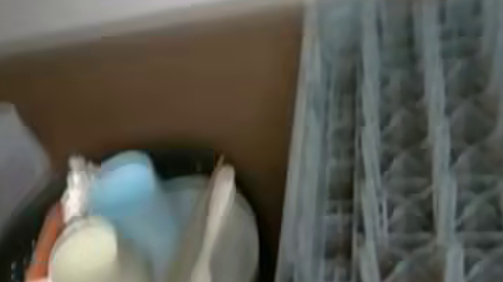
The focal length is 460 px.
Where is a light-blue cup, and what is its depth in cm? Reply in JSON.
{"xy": [127, 197], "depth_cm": 45.3}
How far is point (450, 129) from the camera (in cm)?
41.8
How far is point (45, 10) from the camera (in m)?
0.84
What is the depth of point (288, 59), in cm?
58.5
